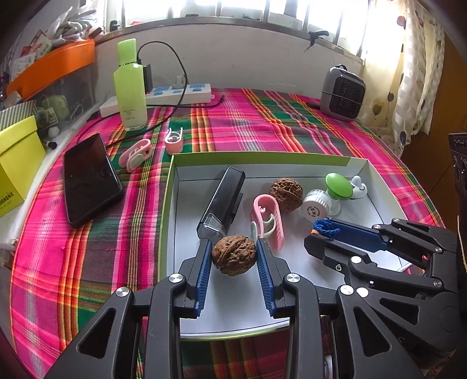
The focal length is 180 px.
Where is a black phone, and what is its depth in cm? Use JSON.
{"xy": [91, 182], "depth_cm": 15.8}
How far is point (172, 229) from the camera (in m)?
0.136
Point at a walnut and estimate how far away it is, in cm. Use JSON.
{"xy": [234, 254], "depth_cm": 10.4}
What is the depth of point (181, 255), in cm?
13.0
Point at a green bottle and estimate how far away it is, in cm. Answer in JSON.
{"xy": [128, 82], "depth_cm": 19.1}
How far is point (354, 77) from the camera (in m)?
0.281
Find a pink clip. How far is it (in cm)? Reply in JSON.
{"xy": [140, 152], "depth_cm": 18.7}
